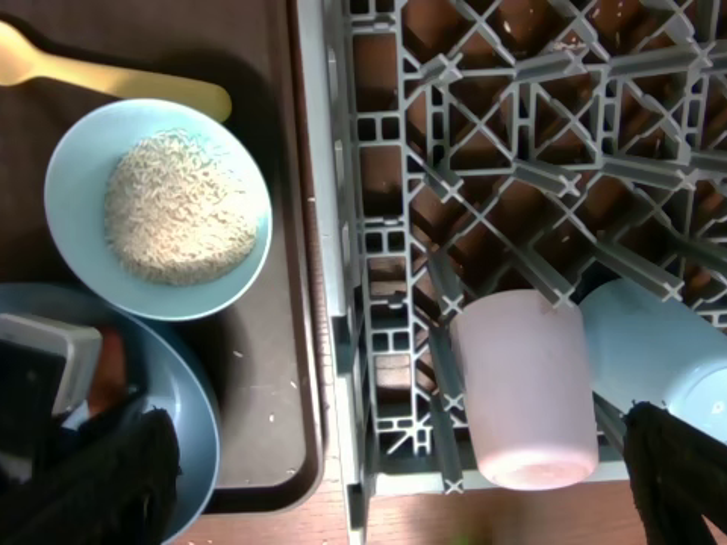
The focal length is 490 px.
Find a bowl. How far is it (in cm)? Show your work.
Location: (124, 121)
Endpoints: (74, 125), (242, 293)
Apparent size = √((242 − 74)² + (293 − 125)²) = 238 px
Real size ≈ 12.0 cm
Distance from the camera = focal length × real size ÷ apparent size = 490 × 12.0 ÷ 238 = 24.7 cm
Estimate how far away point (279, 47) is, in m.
0.280
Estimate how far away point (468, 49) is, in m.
0.274
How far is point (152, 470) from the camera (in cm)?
8.6
